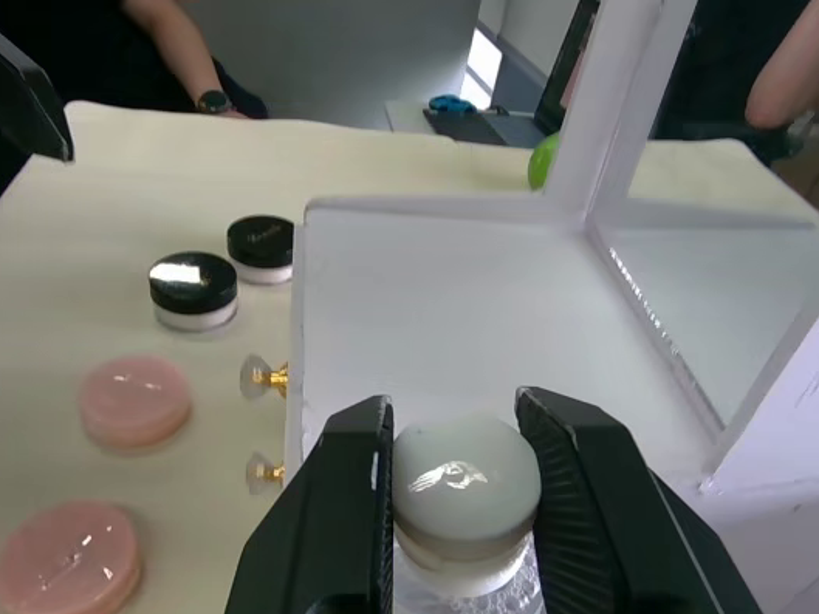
- Give your best guess for how wide the compact at (192,285) is. Use meters. Format: JSON
- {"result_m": 0.050}
